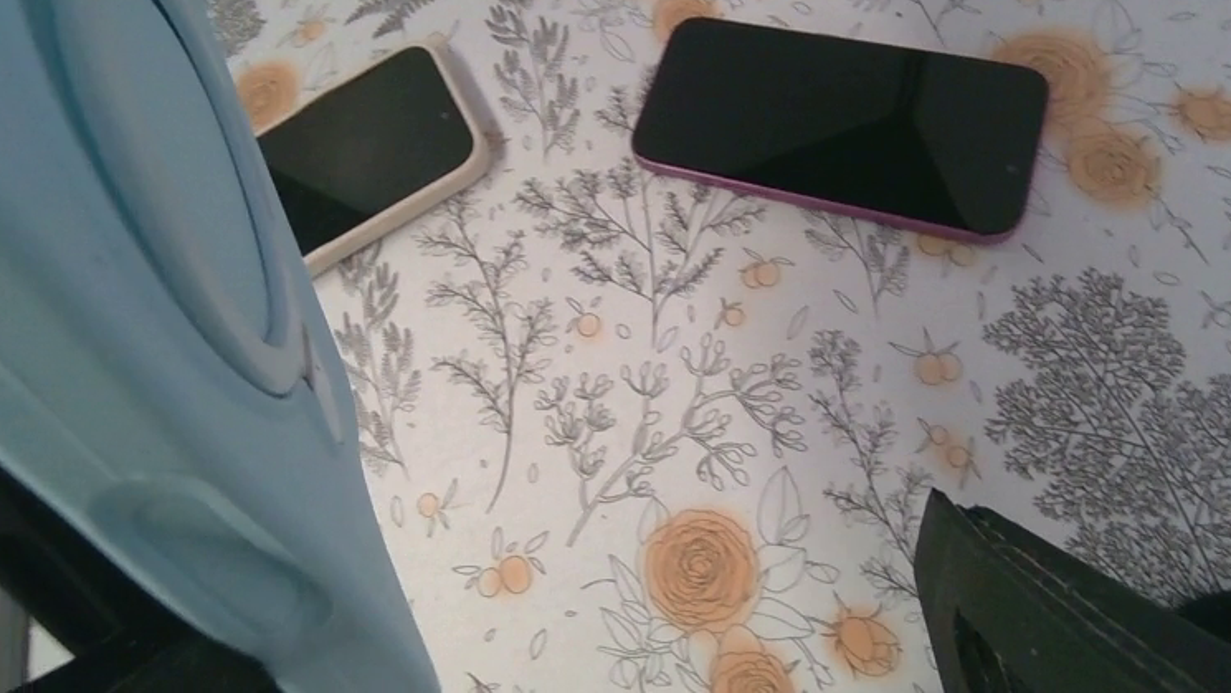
Question: Give a pixel on a beige-cased phone, and its distance along the optical axis in inches. If something is missing from the image, reply absent.
Answer: (x=372, y=149), 11.9in

Question: Need to know how long the magenta-edged phone seen at (x=841, y=121) is before moving on. Report lengths in inches. If something is missing from the image, reply absent.
Answer: 5.7

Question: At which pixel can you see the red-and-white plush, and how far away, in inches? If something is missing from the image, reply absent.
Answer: absent

